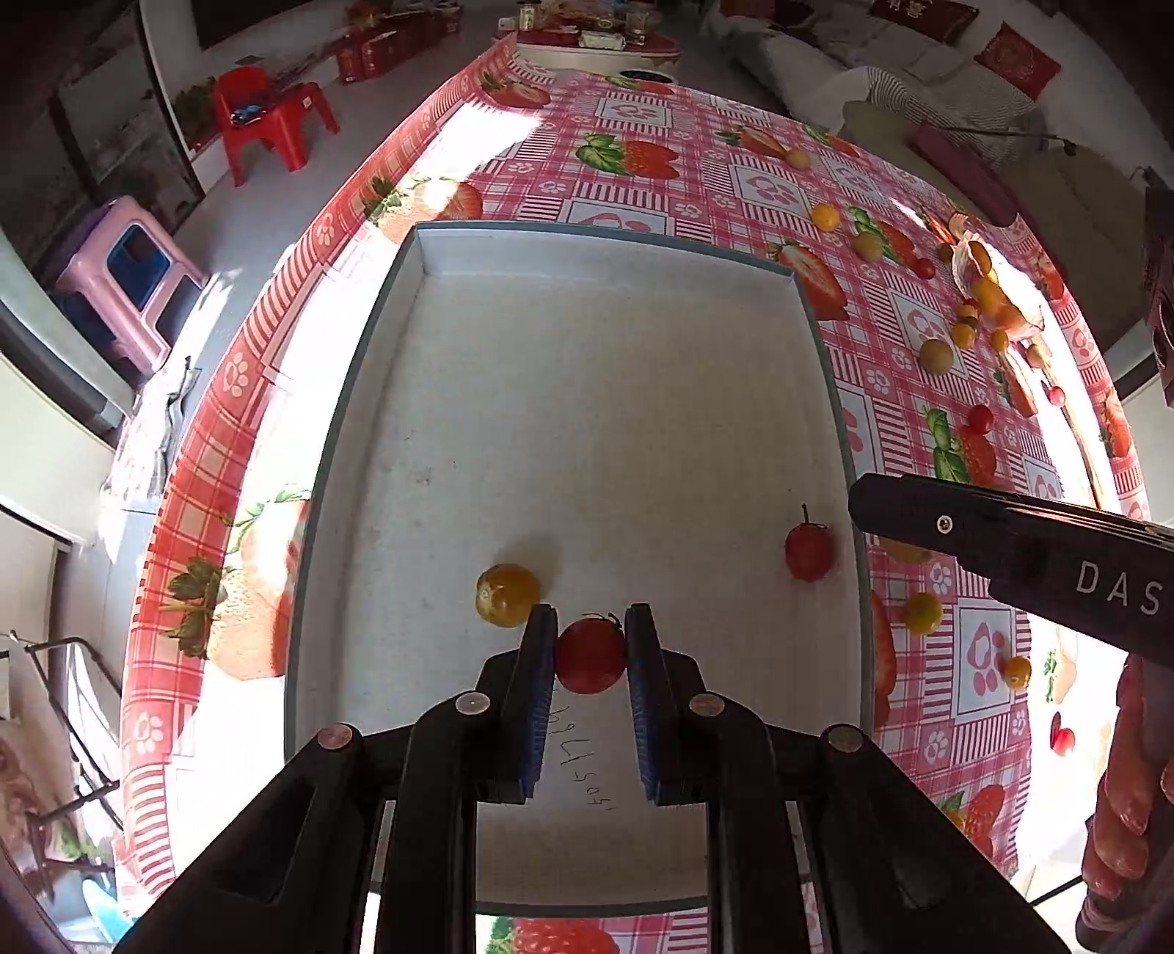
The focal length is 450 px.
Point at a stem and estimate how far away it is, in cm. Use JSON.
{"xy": [805, 513], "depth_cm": 19.2}
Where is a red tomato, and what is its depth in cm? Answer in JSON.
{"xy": [589, 655], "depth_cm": 11.1}
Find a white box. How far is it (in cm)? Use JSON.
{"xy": [588, 368], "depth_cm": 20.8}
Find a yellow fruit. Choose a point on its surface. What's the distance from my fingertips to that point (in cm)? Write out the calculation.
Where the fingertips would meet: at (590, 619), depth: about 13.1 cm
Yellow fruit: at (507, 593), depth: about 15.1 cm
Ahead = object depth - fingertip depth = 15.1 - 13.1 = 2.0 cm
Right of the fingertips: about -2.9 cm
Down from the fingertips: about -0.3 cm
Total distance = sqrt(ahead^2 + right^2 + down^2) = sqrt(2.0^2 + (-2.9)^2 + (-0.3)^2) = 3.5 cm
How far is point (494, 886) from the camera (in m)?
0.126
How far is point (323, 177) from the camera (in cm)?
110.2
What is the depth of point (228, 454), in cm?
14.6
